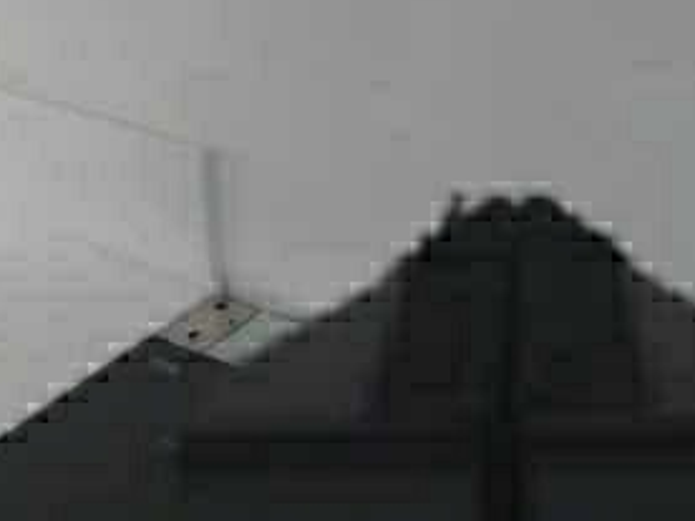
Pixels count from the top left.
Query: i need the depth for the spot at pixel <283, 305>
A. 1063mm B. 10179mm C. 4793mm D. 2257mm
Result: A. 1063mm
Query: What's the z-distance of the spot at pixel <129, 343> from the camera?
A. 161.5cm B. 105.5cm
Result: B. 105.5cm
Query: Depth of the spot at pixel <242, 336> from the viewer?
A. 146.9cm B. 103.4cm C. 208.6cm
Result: B. 103.4cm
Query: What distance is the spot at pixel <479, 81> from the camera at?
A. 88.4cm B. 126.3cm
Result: A. 88.4cm
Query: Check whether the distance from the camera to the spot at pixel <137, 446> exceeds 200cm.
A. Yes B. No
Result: B. No
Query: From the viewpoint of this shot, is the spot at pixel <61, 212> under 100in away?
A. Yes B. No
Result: A. Yes
